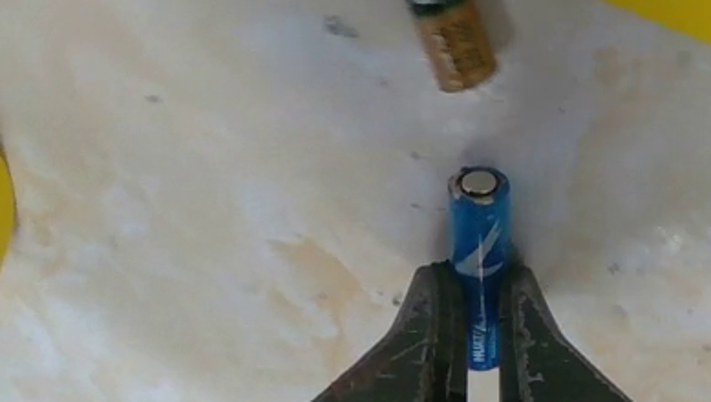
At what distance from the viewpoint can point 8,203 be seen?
0.623ft

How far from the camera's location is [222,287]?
0.18 m

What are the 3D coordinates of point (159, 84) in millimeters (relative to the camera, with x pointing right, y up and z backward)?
(-35, 21, -153)

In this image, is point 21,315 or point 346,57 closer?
point 346,57

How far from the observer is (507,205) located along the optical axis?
0.14 meters

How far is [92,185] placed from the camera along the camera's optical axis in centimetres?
17.9

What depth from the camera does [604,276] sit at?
5.47 inches

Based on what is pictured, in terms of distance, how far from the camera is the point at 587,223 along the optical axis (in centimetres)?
13.3

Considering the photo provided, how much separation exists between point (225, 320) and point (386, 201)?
0.06m

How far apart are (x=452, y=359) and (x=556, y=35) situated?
0.165 feet

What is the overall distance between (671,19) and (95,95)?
0.11 metres

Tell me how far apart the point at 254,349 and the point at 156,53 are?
7.6 centimetres

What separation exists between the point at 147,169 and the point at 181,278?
30mm

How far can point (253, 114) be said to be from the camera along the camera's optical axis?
0.487 feet

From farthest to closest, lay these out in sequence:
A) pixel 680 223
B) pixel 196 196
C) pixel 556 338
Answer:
pixel 196 196 → pixel 680 223 → pixel 556 338

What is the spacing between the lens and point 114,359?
0.22 meters

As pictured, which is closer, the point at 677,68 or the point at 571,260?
the point at 677,68

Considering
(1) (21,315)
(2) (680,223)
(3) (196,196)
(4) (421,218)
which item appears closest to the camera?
(2) (680,223)

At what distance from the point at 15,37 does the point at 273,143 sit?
0.05 metres

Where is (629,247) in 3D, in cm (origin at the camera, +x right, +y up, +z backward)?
(4.8, -0.8, -13.3)

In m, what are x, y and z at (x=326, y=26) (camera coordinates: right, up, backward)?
(-0.004, 0.028, -0.131)

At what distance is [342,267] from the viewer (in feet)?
0.54
